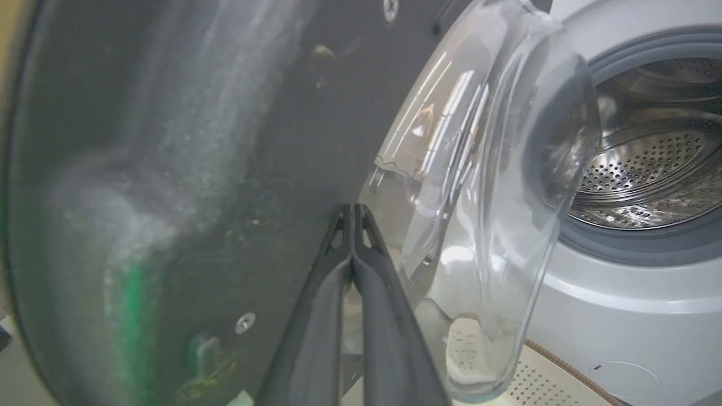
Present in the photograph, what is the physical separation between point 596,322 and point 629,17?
48.8 centimetres

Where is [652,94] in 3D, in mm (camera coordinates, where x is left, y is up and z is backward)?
(-624, 216, -545)

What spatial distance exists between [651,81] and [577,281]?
0.45 meters

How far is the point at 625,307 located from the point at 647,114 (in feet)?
1.45

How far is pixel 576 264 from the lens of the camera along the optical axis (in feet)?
1.53

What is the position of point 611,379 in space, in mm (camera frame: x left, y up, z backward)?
(-503, -366, -512)

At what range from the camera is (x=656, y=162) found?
60.9cm

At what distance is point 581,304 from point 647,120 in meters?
0.46

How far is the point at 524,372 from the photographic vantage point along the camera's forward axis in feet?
1.64

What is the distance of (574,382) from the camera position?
17.30 inches

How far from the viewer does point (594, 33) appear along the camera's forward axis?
1.081ft

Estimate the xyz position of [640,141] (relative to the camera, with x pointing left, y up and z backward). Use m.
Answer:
(-0.665, 0.128, -0.615)

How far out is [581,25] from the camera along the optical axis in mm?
331

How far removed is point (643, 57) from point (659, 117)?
40.9 centimetres

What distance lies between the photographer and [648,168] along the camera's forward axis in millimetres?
622

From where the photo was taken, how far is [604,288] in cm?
45.8

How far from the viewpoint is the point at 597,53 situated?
13.27 inches
